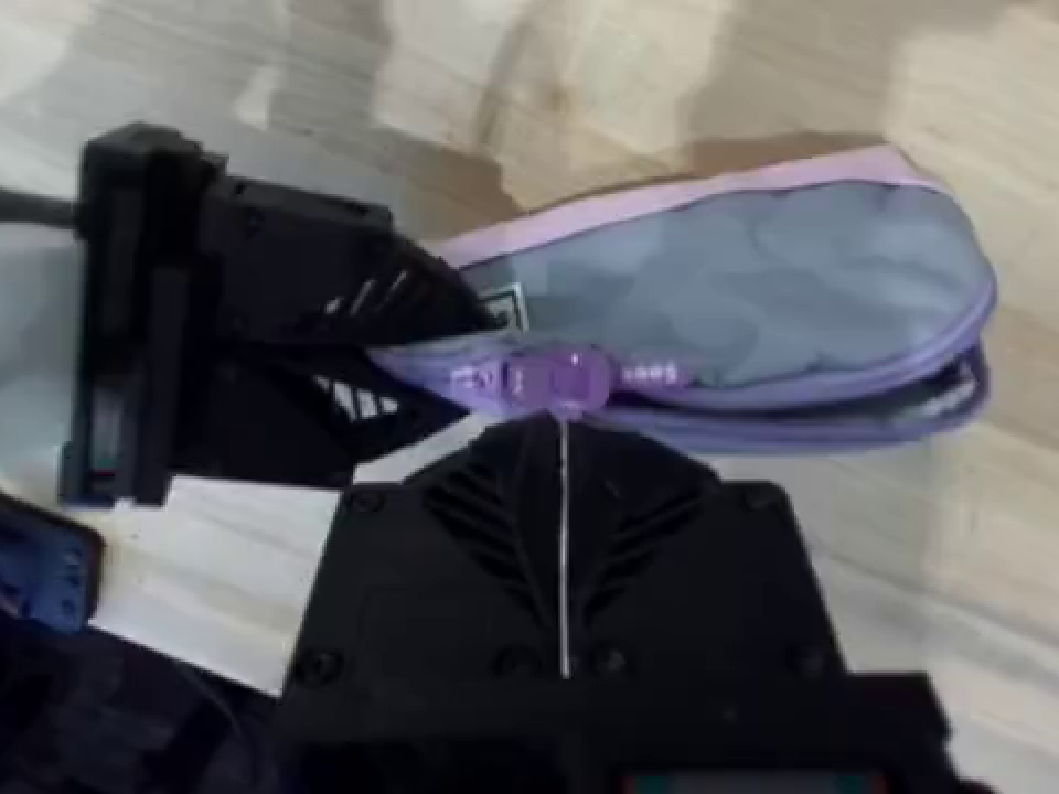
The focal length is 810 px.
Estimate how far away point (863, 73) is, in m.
0.283
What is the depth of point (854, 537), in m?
0.364
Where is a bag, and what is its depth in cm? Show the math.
Location: (746, 309)
Opposite edges: (404, 379), (993, 276)
Size in pixels = sqrt((993 - 404)^2 + (379 - 276)^2) = 598 px
True size: about 18.0 cm
Distance from the camera = focal length * true size / size in pixels = 810 * 18.0 / 598 = 24.4 cm
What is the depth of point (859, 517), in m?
0.360
